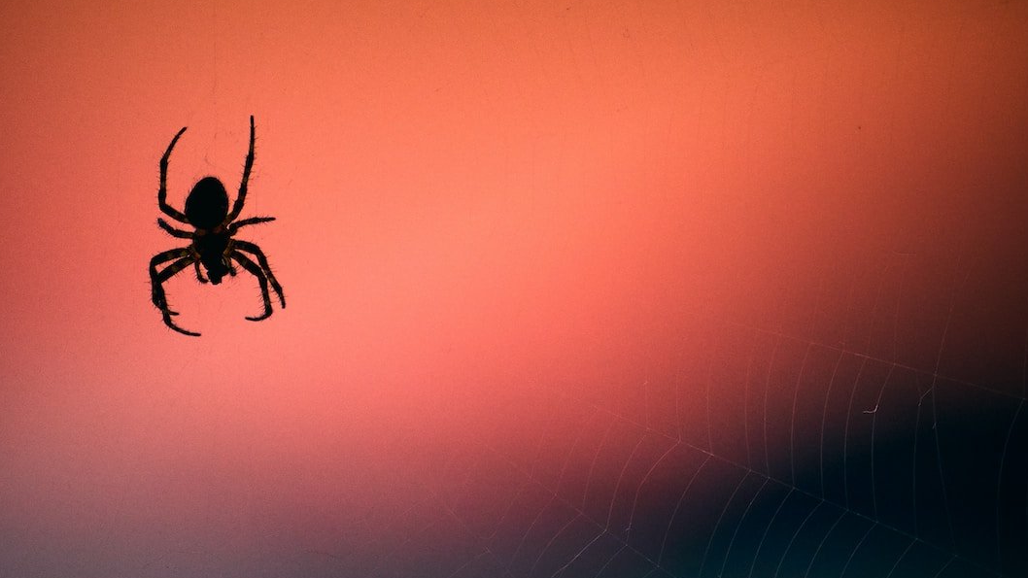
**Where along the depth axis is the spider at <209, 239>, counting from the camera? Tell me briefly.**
Seen from the camera, the spider at <209, 239> lies at a depth of 12.0 centimetres.

